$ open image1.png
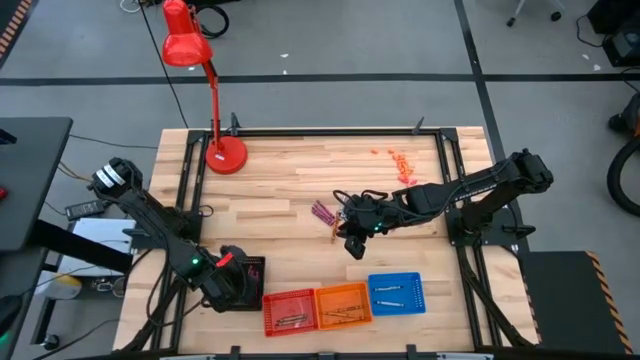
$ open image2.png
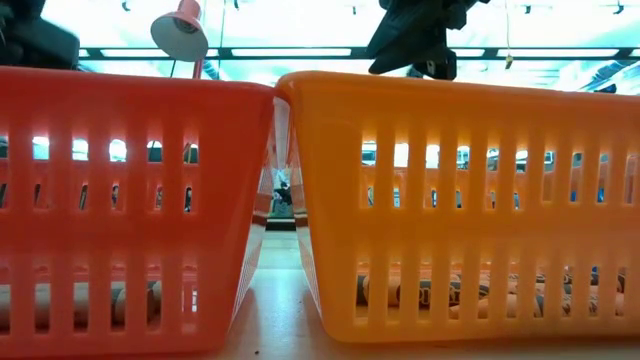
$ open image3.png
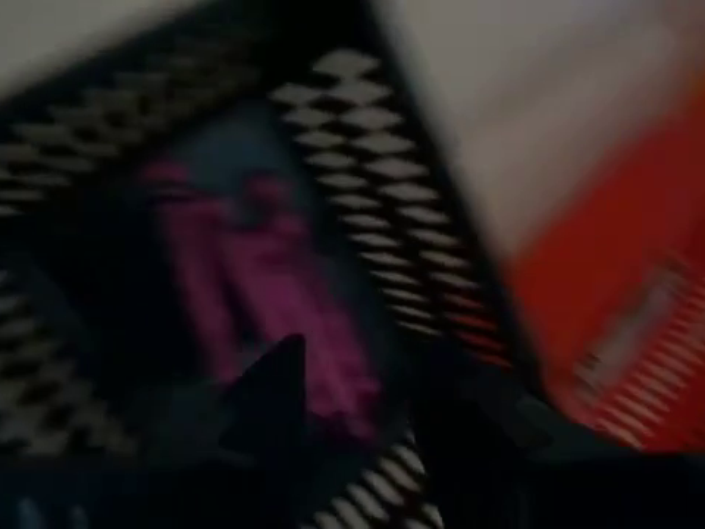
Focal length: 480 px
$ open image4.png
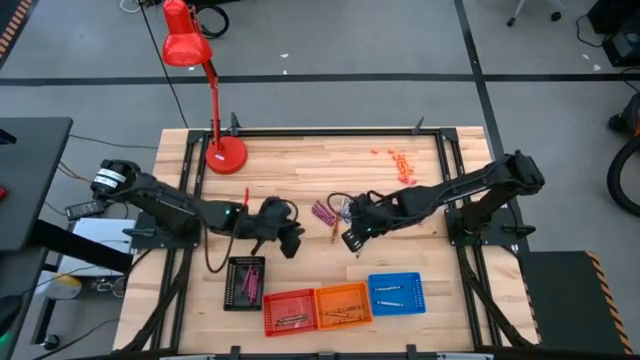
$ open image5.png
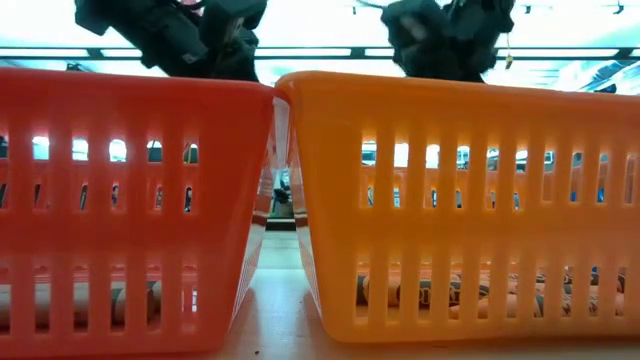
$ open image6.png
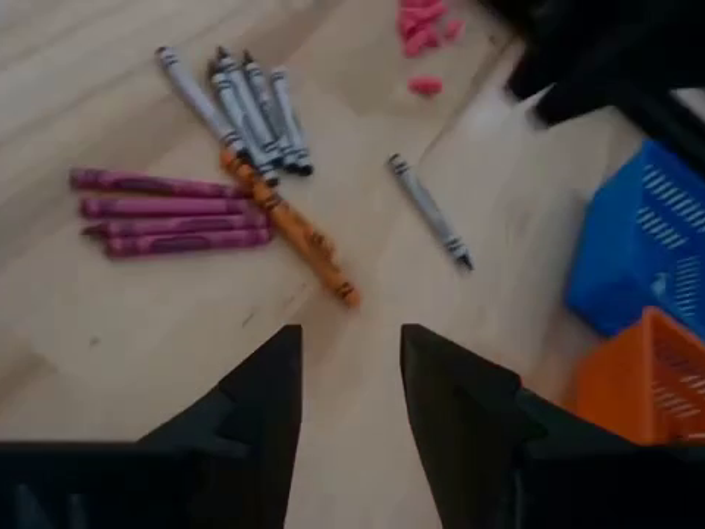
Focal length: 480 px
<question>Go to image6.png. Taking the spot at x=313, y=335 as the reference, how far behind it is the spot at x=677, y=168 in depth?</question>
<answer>14.1 centimetres</answer>
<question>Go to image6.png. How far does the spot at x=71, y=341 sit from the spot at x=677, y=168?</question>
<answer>42.9 centimetres</answer>
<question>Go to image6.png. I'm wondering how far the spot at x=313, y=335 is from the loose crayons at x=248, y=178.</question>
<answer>9.3 centimetres</answer>
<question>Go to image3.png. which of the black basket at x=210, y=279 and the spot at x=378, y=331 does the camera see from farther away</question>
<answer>The spot at x=378, y=331</answer>
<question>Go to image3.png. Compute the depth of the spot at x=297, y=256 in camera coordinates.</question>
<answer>15.3 centimetres</answer>
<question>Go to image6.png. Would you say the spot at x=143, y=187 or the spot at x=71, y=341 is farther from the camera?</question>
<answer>The spot at x=143, y=187</answer>
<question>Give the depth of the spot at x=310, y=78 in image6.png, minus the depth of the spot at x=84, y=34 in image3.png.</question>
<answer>20.5 centimetres</answer>
